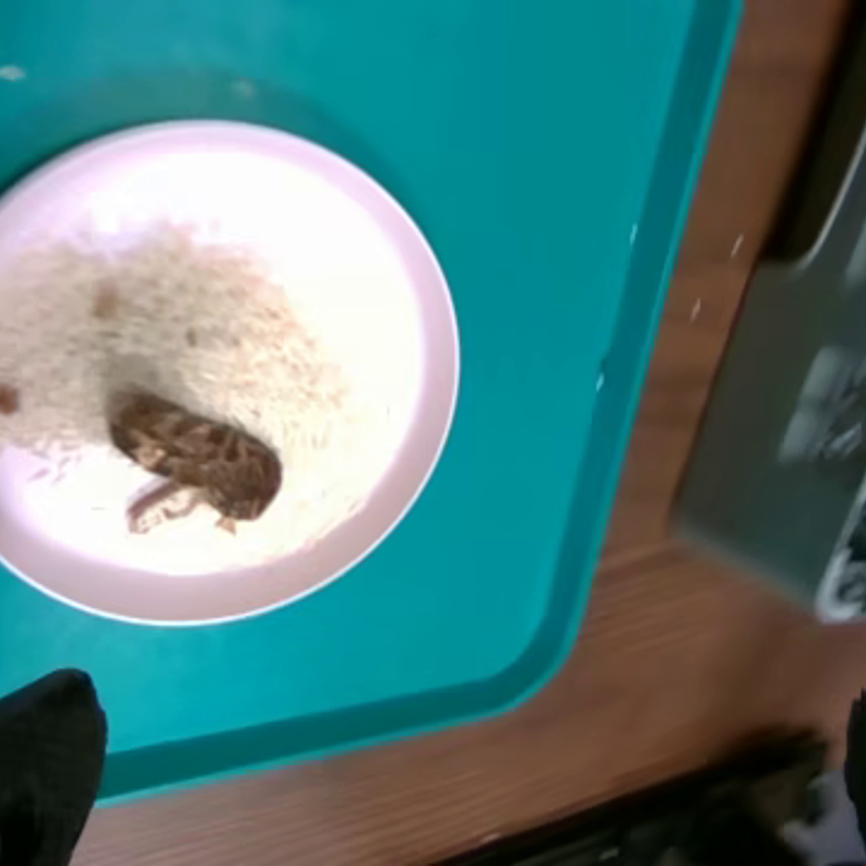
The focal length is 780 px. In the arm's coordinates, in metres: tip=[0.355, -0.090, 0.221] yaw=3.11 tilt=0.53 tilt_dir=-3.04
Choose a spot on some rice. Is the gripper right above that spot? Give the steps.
Rice: pixel (169, 316)
Spot straight below the gripper: (164, 327)
Gap right in the picture ≈ 0.003 m
Gap up in the picture ≈ 0.003 m
Picture right, in the arm's axes = (cos(yaw), sin(yaw)) = (cos(3.11), sin(3.11)) = (-1.000, 0.032)
Picture up, in the arm's axes = (-sin(yaw), cos(yaw)) = (-0.032, -1.000)
Move = gap right × picture right + gap up × picture up = 0.003 × (-1.000, 0.032) + 0.003 × (-0.032, -1.000) = (-0.003, -0.003) m
New position = tip + move = (0.355, -0.090) + (-0.003, -0.003) = (0.352, -0.093) m
Length of the move = √((-0.003)² + (-0.003)²) = 0.004 m
Lined up (within 0.02 m)? 0.004 < 0.02, so yes
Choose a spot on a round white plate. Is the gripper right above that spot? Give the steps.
Round white plate: pixel (205, 171)
Spot straight below the gripper: (164, 327)
Gap right in the picture ≈ 0.020 m
Gap up in the picture ≈ 0.050 m
Picture right, in the arm's axes = (cos(yaw), sin(yaw)) = (cos(3.11), sin(3.11)) = (-1.000, 0.032)
Picture up, in the arm's axes = (-sin(yaw), cos(yaw)) = (-0.032, -1.000)
Move = gap right × picture right + gap up × picture up = 0.020 × (-1.000, 0.032) + 0.050 × (-0.032, -1.000) = (-0.022, -0.049) m
New position = tip + move = (0.355, -0.090) + (-0.022, -0.049) = (0.333, -0.139) m
Length of the move = √((-0.022)² + (-0.049)²) = 0.054 m
Lined up (within 0.02 m)? 0.054 ≥ 0.02, so no
